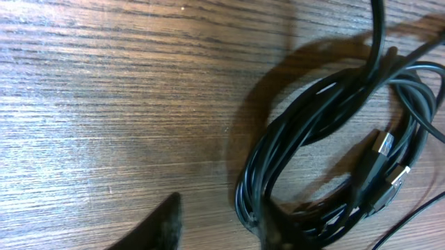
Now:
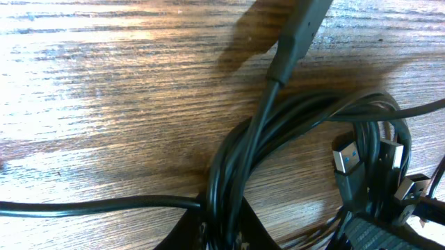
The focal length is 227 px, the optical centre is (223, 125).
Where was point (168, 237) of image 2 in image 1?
on the gripper
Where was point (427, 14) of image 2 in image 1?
out of view
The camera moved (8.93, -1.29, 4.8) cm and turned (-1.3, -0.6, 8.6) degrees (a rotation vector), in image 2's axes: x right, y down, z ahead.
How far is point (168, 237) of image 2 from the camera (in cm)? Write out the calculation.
Same point in image 1: it moves with the camera, so can't triangulate
Depth ~ 6.0 cm
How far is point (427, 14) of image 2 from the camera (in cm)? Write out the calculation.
Same point in image 1: out of view, so can't triangulate
Depth ~ 9.3 cm
